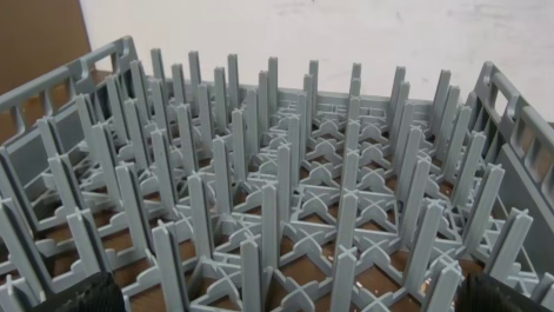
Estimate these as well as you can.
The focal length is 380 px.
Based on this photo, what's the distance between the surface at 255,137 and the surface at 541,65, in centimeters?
about 41 centimeters
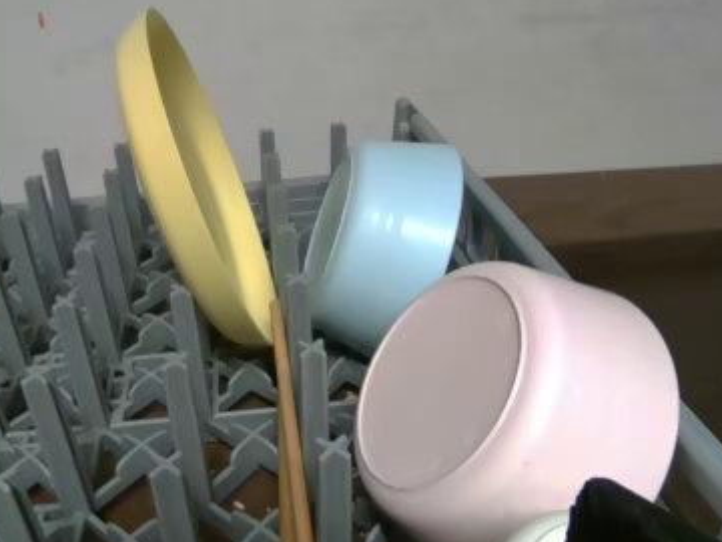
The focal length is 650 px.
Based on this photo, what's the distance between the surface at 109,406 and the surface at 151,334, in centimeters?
about 6 centimeters
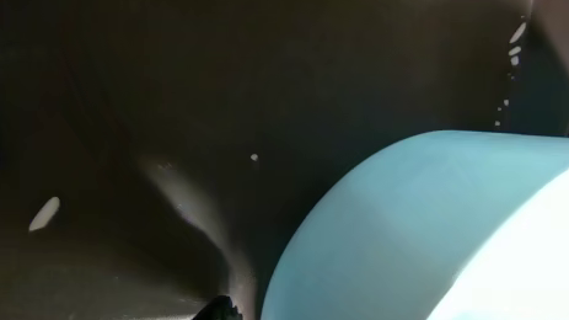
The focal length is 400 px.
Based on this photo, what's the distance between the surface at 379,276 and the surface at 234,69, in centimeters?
about 5 centimeters
